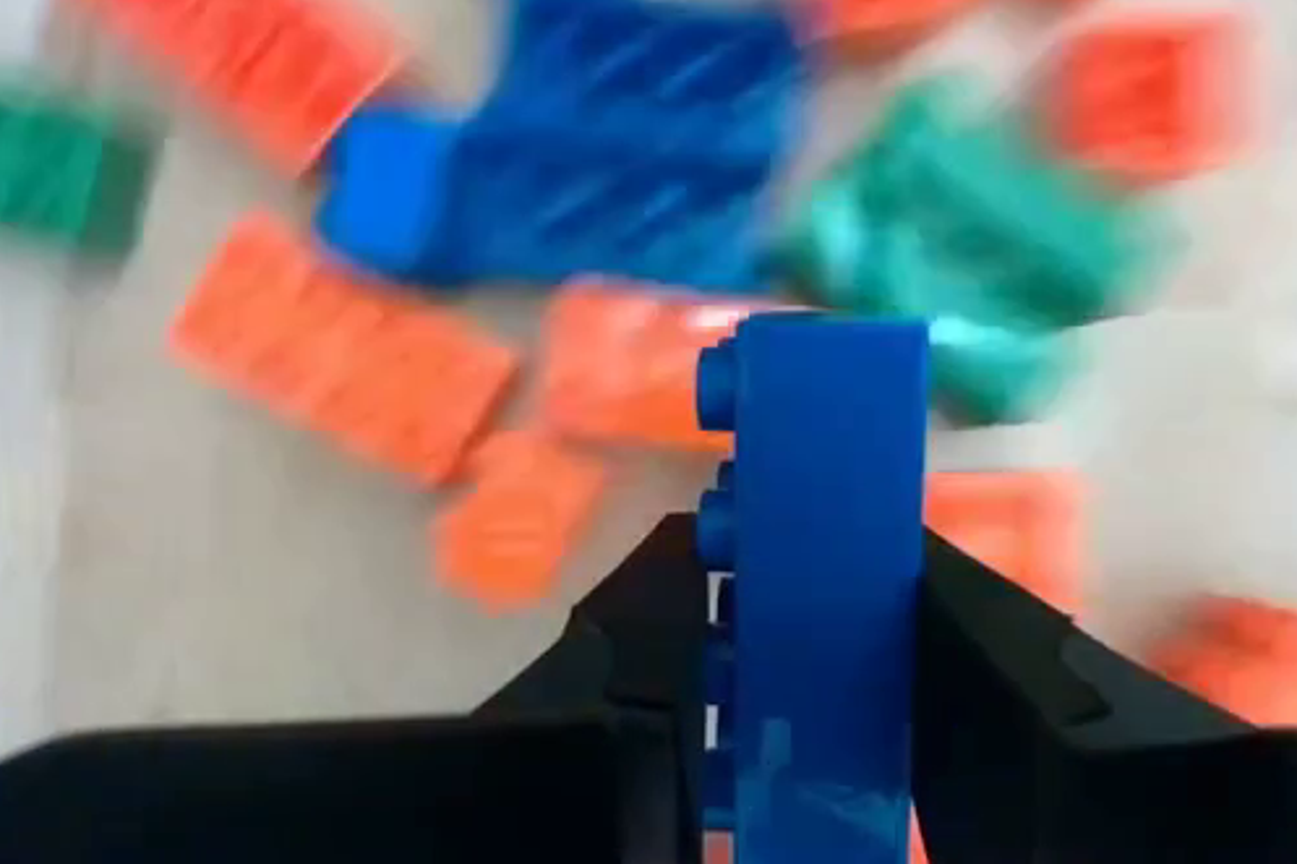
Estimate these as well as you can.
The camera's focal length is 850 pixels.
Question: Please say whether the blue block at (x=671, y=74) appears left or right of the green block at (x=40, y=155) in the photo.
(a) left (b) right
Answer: b

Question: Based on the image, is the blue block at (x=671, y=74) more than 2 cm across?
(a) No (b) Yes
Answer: b

